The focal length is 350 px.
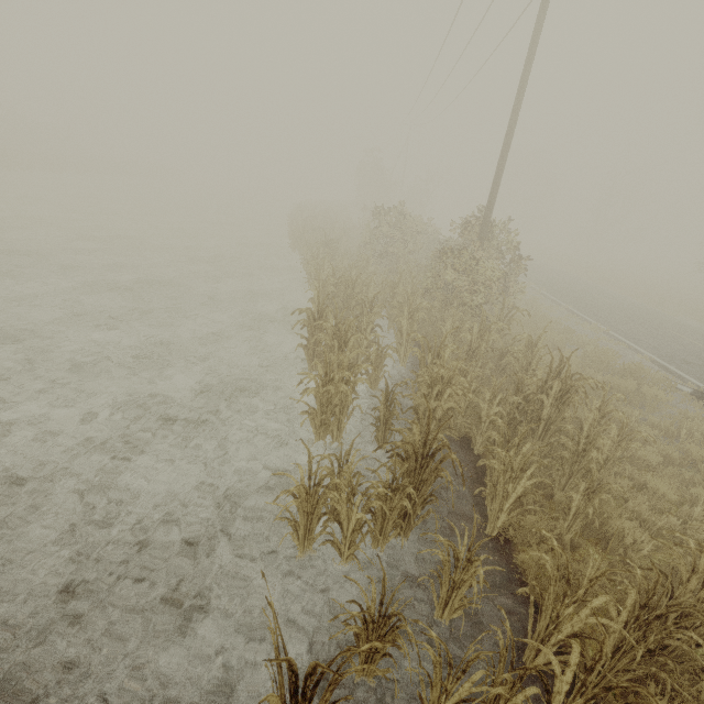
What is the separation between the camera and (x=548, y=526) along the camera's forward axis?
4.72m

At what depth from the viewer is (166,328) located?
9070mm

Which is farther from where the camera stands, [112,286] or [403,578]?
[112,286]

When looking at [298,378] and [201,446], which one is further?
[298,378]

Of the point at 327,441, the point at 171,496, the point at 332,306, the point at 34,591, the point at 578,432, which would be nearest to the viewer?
the point at 34,591

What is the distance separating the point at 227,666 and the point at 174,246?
17769 millimetres

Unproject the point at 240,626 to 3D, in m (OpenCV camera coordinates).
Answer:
(-1.11, 2.72, 3.48)

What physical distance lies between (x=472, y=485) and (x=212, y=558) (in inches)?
152

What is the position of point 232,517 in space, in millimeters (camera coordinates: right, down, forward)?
(-1540, 2137, 4543)

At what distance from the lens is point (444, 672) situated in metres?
3.36

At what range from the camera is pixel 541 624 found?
3.29 metres

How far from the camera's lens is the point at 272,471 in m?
5.34

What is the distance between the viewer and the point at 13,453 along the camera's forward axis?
485 centimetres

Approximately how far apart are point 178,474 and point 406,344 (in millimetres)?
5729

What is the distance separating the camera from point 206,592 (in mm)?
3707

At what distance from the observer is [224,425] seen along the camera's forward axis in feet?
20.1

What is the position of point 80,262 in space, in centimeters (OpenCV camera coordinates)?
(-974, -322, 1264)

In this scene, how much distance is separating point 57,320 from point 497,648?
415 inches

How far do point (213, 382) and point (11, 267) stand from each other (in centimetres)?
923

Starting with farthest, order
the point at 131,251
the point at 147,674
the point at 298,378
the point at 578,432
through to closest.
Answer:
the point at 131,251
the point at 298,378
the point at 578,432
the point at 147,674

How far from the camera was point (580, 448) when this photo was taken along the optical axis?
5254 mm

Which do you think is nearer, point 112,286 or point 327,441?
point 327,441
